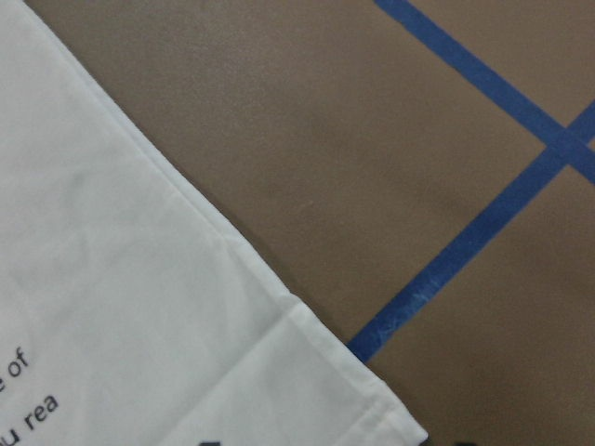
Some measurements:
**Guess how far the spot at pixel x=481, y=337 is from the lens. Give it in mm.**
156mm.

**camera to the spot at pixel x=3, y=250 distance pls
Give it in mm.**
181mm.

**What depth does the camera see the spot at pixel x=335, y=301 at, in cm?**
16.7cm.

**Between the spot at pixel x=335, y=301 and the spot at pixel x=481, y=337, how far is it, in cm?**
5.4cm.

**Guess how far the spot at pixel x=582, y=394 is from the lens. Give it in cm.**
14.8cm.

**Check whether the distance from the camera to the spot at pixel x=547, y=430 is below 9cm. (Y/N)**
N.

